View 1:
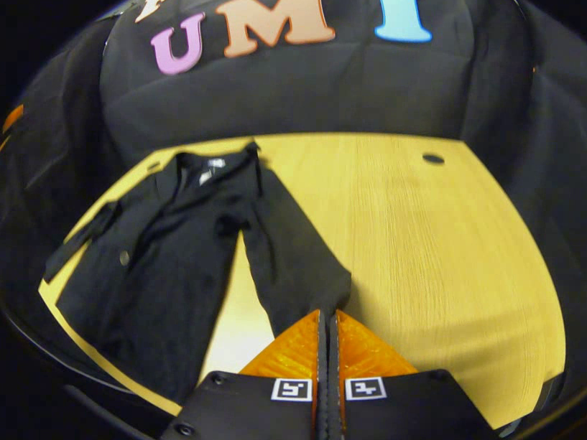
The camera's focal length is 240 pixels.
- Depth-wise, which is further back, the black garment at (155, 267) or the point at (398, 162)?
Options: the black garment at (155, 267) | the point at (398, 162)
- the point at (398, 162)
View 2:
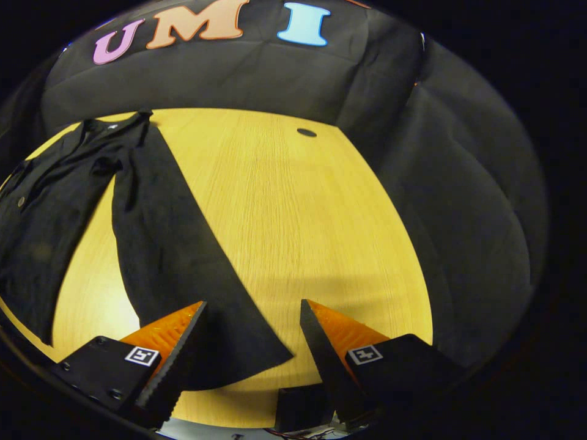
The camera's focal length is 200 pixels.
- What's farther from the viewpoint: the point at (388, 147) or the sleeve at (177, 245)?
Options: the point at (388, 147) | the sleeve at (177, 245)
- the point at (388, 147)
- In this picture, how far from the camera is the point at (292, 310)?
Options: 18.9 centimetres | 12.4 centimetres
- 18.9 centimetres
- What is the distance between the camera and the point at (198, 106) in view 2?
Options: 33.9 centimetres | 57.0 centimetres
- 57.0 centimetres
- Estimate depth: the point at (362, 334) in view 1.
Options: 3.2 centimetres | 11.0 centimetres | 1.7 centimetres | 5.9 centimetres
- 11.0 centimetres
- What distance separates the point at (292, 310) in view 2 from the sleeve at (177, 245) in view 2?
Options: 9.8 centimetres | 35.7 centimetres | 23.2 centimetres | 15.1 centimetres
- 15.1 centimetres
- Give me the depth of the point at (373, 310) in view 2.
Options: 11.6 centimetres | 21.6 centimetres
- 21.6 centimetres
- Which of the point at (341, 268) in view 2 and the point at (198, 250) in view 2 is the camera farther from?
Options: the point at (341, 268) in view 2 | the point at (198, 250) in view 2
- the point at (341, 268) in view 2
